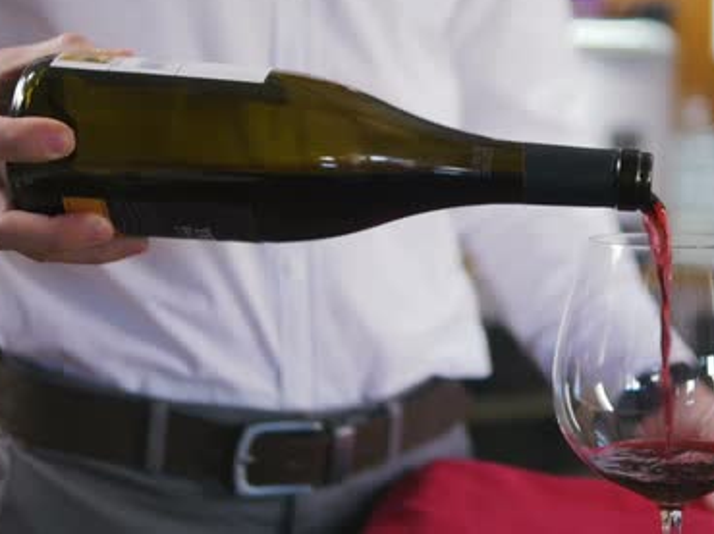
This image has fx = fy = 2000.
Euclidean distance the black belt at (205, 436) to the bottle label at (159, 68) (mm)	237
measured depth of the black belt (mm)	1096
3D dist the wine bottle at (274, 157) to the belt buckle at (247, 455) (mm)	180
the spot at pixel (35, 58) to the spot at pixel (456, 174) straight line (mm)	217
